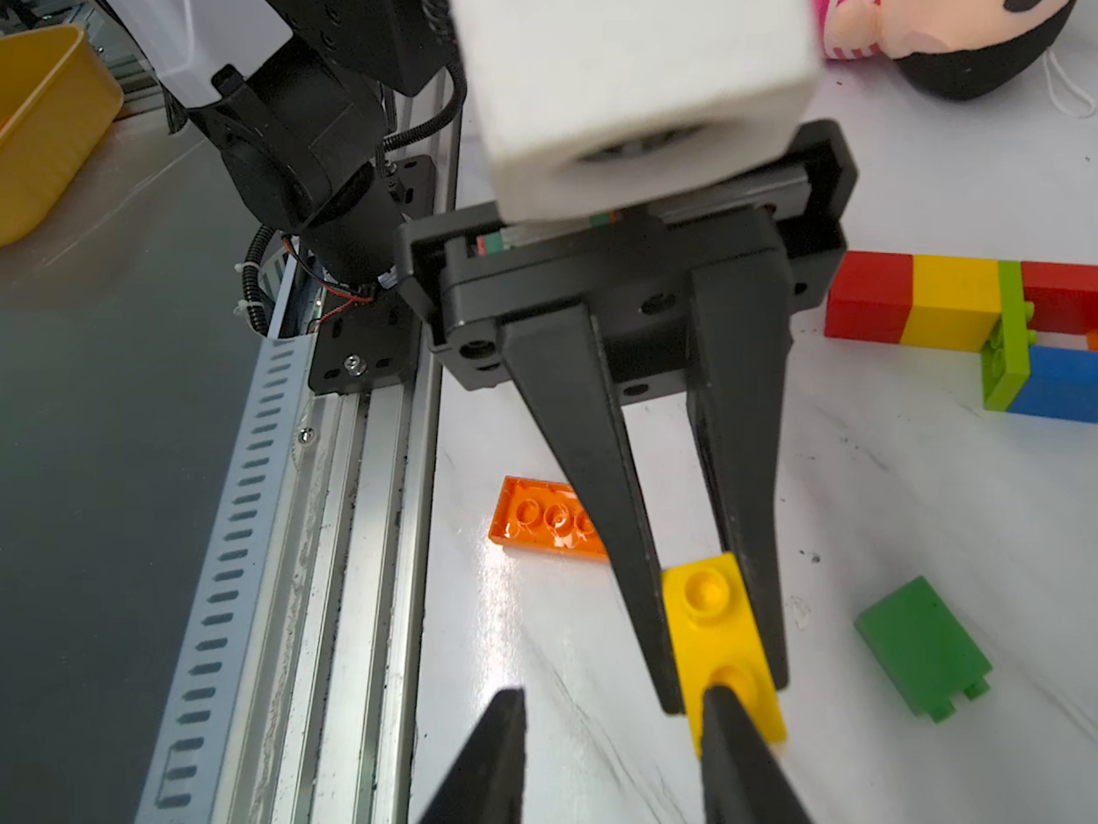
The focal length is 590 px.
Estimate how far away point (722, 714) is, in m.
0.086
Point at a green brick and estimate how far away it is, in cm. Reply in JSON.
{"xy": [933, 661], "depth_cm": 22.8}
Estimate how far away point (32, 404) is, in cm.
42.9
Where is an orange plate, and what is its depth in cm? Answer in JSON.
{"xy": [540, 518], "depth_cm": 29.4}
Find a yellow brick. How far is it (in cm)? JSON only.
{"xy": [710, 617], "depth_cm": 10.3}
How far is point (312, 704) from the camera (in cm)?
28.3
